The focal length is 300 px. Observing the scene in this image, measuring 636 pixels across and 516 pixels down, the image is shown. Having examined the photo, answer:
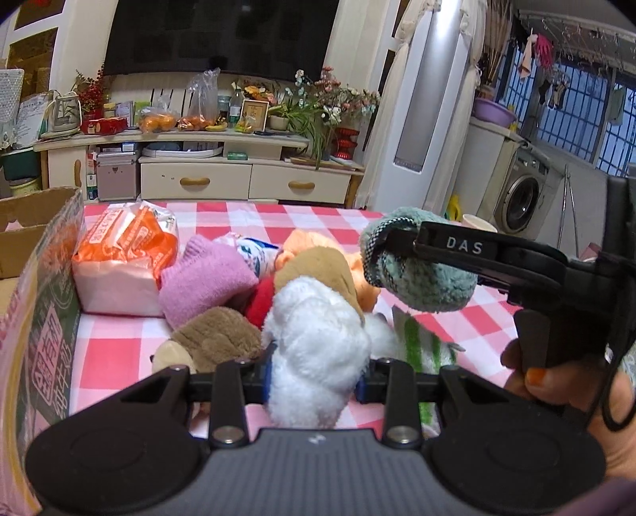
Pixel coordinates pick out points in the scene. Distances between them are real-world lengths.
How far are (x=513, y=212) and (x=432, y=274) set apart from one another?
6.077 feet

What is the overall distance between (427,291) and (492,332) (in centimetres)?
19.8

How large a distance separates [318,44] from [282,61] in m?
0.210

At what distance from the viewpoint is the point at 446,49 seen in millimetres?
970

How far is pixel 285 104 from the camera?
1.297 meters

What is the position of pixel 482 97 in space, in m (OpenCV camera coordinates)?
(1.070, -1.175, 1.431)

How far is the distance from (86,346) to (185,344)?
0.357ft

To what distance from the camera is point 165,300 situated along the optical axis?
0.211m

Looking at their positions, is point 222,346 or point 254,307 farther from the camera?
point 254,307

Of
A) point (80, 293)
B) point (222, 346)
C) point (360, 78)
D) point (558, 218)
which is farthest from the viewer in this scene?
point (558, 218)

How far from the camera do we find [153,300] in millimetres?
222

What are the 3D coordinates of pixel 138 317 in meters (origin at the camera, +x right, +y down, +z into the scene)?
(-0.156, 0.033, 0.224)

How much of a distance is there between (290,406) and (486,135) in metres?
1.935

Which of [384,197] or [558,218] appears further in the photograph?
[558,218]

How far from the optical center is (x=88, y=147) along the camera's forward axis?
88.9 cm

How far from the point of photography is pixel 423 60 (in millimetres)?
1046

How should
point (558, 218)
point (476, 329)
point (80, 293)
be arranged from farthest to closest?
point (558, 218) > point (476, 329) > point (80, 293)

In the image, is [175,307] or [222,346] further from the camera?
[175,307]

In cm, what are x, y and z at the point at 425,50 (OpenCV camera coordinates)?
(50.9, -107.2, 101.1)

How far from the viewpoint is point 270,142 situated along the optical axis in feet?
3.924

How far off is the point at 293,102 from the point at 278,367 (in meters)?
1.495

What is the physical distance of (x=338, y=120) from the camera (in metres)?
1.282

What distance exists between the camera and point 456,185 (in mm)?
1710
